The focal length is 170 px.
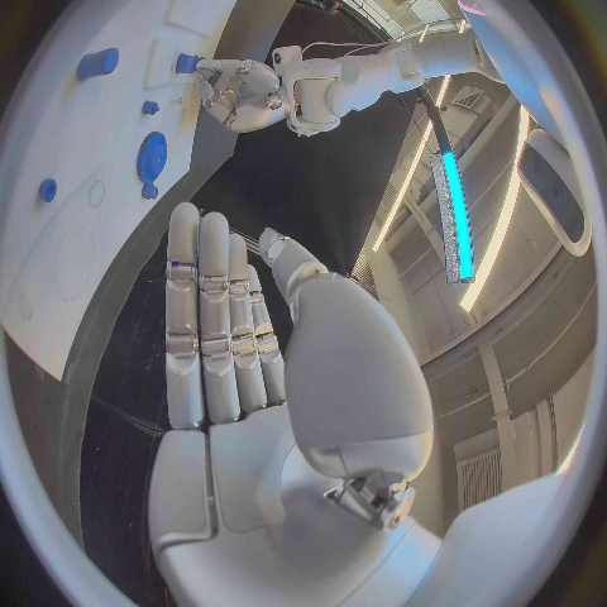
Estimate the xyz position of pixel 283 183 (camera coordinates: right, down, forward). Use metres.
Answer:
(-0.093, -0.617, 1.003)

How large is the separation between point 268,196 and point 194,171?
0.737 m

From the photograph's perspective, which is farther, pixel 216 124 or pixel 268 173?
pixel 268 173

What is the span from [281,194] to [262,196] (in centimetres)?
12.5

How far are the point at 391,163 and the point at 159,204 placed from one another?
1523 mm

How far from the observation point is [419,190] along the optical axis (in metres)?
2.592

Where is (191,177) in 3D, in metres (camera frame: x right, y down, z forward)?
(-0.273, -0.257, 0.341)

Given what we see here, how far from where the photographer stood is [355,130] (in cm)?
91.4

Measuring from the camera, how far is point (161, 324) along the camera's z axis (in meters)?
0.632

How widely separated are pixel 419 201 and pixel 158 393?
3.995 m

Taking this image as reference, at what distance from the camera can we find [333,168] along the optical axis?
1.023 metres

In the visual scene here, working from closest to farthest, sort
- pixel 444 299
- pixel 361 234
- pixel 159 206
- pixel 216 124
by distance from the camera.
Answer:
1. pixel 159 206
2. pixel 216 124
3. pixel 361 234
4. pixel 444 299

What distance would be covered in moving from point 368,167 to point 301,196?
0.560 metres

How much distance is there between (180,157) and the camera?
0.797 ft

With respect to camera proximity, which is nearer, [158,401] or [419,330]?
[158,401]

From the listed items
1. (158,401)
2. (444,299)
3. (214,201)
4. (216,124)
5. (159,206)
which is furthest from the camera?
(444,299)

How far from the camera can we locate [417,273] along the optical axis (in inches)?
97.91

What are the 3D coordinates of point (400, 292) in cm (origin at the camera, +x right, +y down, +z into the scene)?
(161.0, -12.7, 241.5)

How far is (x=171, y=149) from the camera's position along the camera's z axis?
0.663 ft

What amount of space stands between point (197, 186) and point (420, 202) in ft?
11.749

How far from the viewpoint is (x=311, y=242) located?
124.8 centimetres

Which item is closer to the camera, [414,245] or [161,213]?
[161,213]

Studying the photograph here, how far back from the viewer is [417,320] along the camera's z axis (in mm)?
2359
